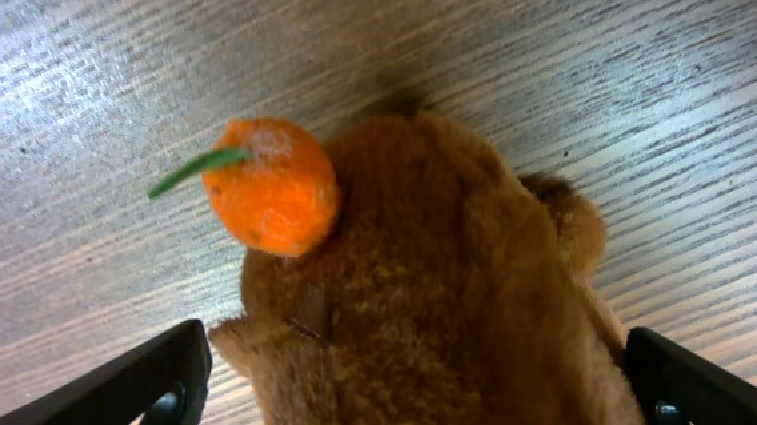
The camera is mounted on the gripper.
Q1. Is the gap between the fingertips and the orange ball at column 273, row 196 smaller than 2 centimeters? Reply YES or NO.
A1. NO

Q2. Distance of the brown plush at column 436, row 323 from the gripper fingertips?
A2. roughly 0.023 meters

